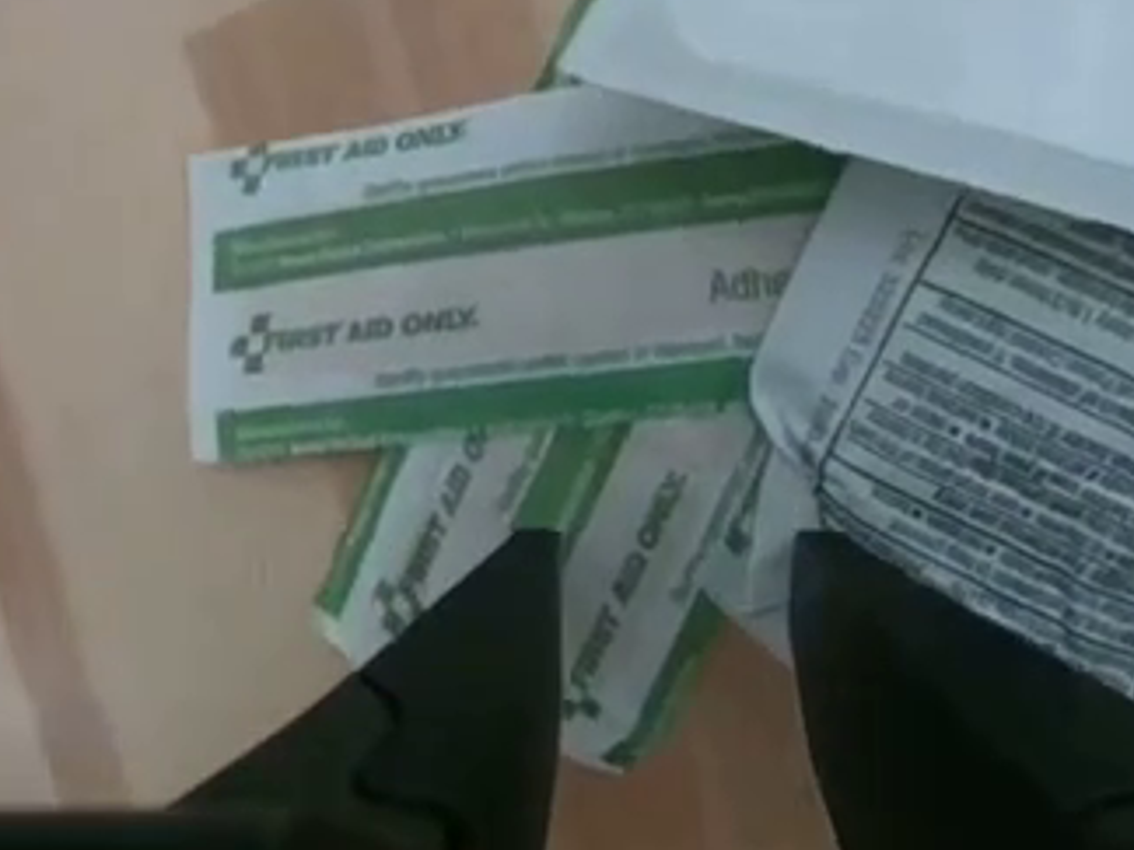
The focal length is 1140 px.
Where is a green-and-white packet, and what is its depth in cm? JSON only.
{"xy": [645, 484], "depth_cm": 10.9}
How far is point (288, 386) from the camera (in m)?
0.116
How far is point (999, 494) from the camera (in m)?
0.100
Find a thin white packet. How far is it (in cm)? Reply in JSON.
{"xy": [1065, 400], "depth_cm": 10.0}
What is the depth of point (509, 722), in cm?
7.2
